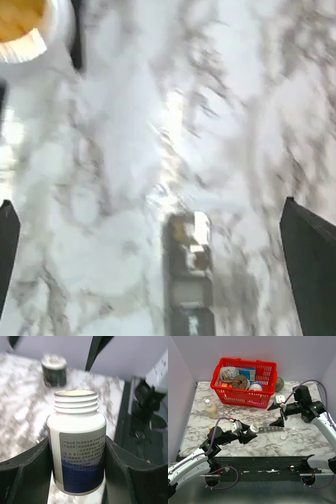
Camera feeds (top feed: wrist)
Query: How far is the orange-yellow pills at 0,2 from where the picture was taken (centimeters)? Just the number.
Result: 15.9
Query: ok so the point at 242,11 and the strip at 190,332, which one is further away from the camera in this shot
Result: point at 242,11
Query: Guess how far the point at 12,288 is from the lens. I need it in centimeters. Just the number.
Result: 41.3
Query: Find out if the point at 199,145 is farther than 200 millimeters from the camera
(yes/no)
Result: Yes
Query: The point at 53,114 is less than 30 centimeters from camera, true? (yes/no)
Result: No
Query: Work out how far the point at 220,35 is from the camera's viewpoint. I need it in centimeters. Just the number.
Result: 51.8
